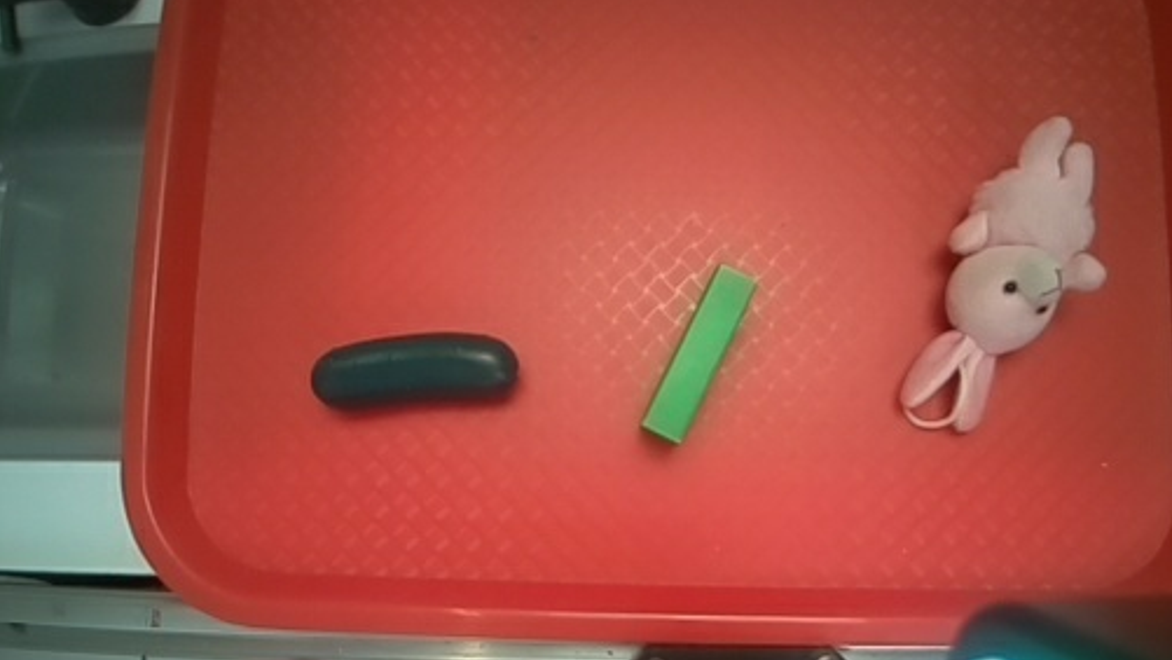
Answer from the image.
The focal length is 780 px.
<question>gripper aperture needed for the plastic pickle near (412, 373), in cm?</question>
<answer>2.3</answer>
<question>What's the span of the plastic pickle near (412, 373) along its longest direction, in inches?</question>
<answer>2.7</answer>
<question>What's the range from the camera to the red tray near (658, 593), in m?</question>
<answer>0.273</answer>
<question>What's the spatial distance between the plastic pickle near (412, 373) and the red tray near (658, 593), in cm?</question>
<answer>11.3</answer>
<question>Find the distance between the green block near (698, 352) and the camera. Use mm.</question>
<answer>255</answer>
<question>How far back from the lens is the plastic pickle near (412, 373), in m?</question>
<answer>0.258</answer>
